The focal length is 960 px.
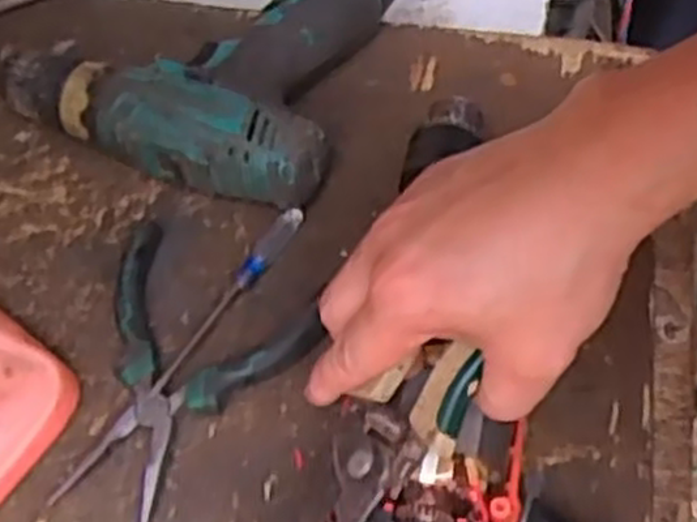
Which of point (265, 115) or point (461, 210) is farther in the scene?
point (265, 115)

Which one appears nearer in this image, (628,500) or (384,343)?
(384,343)

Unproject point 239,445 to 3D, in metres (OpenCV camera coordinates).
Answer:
(-0.050, 0.086, 0.456)

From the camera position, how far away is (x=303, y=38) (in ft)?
1.76

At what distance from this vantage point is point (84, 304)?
0.50 metres

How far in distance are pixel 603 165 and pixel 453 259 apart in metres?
0.06

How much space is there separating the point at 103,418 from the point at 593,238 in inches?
10.15

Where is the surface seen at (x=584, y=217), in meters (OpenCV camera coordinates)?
(0.076, -0.014, 0.306)

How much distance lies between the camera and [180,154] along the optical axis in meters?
0.50

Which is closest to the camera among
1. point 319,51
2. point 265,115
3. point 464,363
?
point 464,363

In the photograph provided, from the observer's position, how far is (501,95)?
0.56 m

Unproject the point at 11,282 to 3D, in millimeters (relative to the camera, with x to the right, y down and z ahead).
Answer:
(-174, 11, 509)

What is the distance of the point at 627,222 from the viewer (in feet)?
1.01

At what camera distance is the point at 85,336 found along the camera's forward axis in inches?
19.26

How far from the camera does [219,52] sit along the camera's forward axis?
0.54 m

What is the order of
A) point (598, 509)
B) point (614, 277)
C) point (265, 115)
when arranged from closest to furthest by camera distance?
point (614, 277) → point (598, 509) → point (265, 115)

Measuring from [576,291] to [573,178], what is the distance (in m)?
0.04

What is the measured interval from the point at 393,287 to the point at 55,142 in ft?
0.99

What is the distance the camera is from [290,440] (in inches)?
17.87

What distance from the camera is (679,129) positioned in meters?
0.30

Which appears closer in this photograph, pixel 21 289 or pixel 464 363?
pixel 464 363

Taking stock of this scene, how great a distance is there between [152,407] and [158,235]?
105 millimetres

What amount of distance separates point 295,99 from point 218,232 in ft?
0.33
